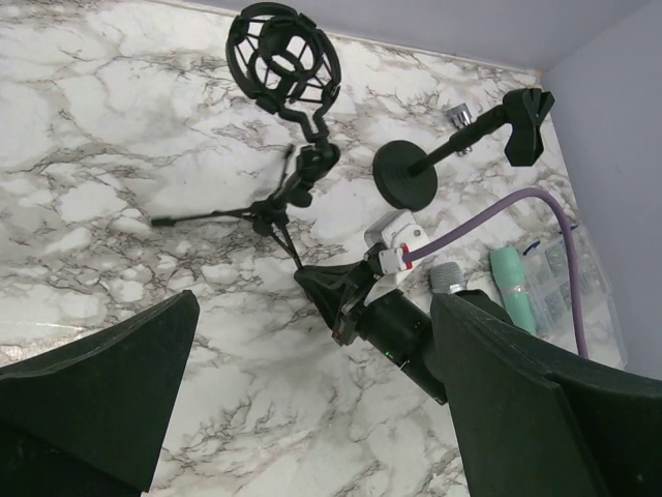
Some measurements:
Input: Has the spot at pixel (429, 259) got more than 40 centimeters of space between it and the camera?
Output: yes
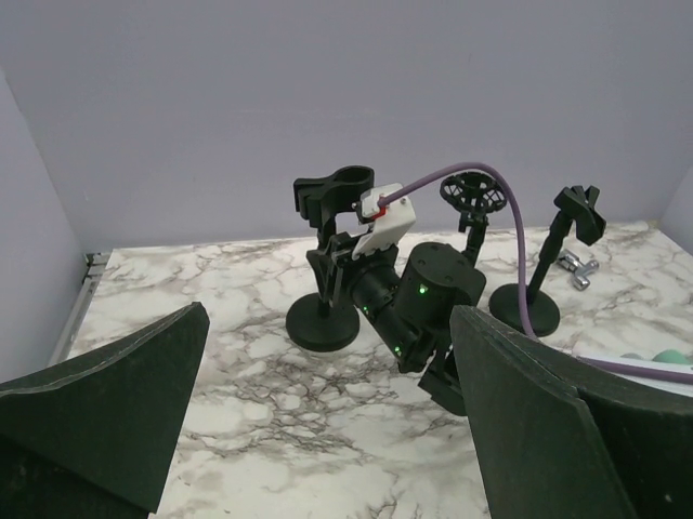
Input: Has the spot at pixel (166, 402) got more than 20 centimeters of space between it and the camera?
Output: no
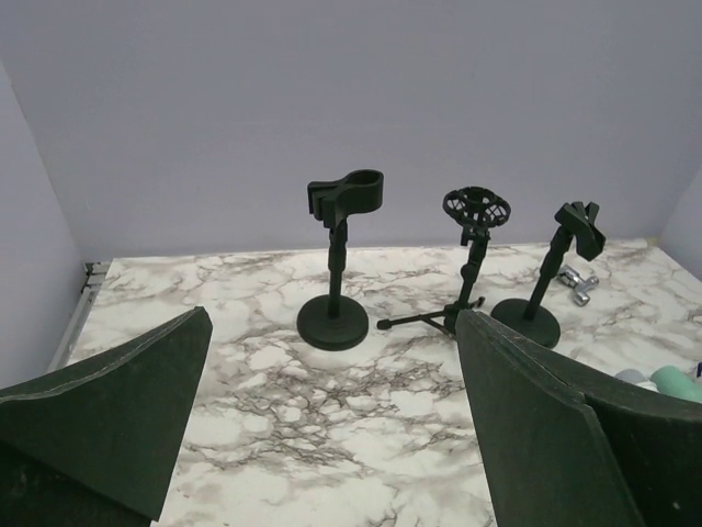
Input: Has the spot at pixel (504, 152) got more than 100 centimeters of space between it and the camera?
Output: no
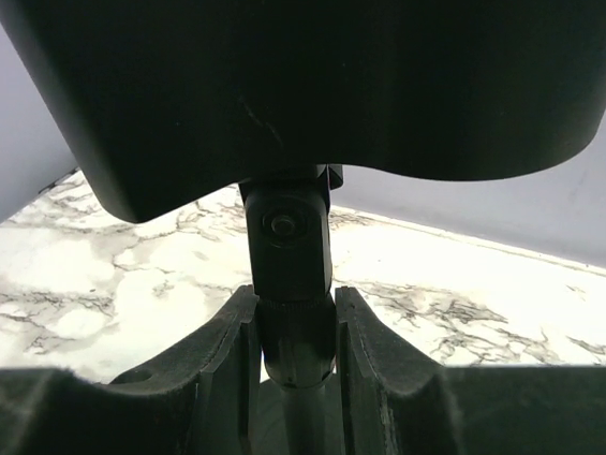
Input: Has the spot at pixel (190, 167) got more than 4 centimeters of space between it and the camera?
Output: yes
